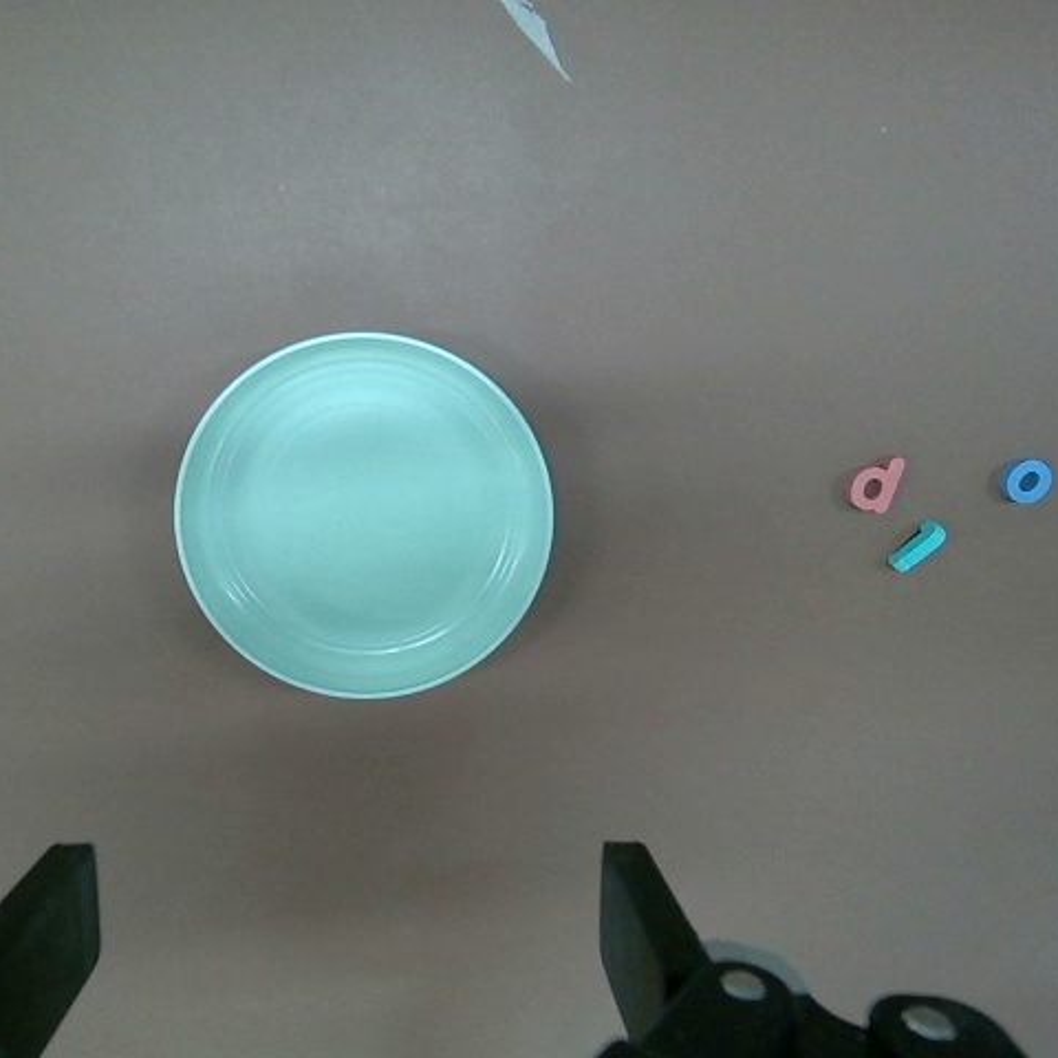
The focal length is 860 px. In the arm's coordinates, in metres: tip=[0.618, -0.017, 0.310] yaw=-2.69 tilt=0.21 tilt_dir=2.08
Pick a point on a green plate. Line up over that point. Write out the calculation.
Green plate: pixel (366, 512)
Going straight down, the gripper lands at: (378, 484)
Error right in the picture ≈ -0.007 m
Error up in the picture ≈ -0.016 m
Picture right, in the arm's axes = (cos(yaw), sin(yaw)) = (cos(-2.69), sin(-2.69)) = (-0.900, -0.436)
Picture up, in the arm's axes = (-sin(yaw), cos(yaw)) = (0.436, -0.900)
Move = error right × picture right + error up × picture up = -0.007 × (-0.900, -0.436) + (-0.016) × (0.436, -0.900) = (-0.001, 0.017) m
Target = tip + move = (0.618, -0.017) + (-0.001, 0.017) = (0.617, 0.000) m
Length of the move = √((-0.001)² + 0.017²) = 0.017 m
Lined up to begin with (within 0.02 m)? 0.017 < 0.02, so yes
